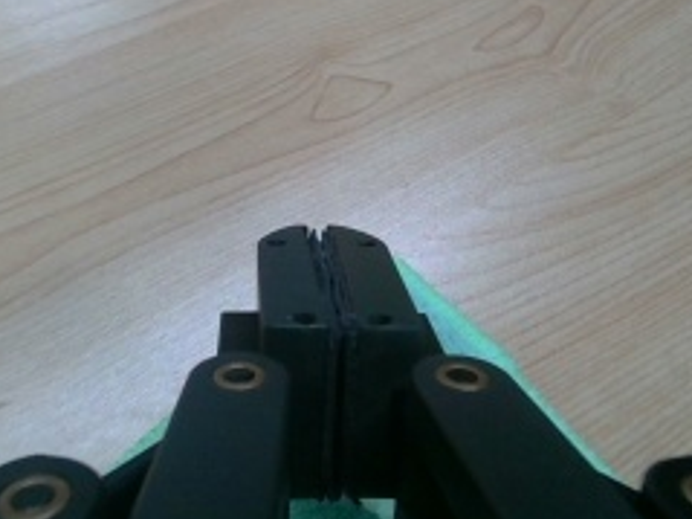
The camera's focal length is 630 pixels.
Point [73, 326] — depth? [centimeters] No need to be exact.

Approximately 15 centimeters.

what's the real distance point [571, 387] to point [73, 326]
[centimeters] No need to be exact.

My estimate is 13 centimeters.

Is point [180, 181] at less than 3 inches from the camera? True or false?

False

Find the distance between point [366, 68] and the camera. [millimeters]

It's roughly 210 millimeters from the lens.

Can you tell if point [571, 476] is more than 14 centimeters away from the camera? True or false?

False

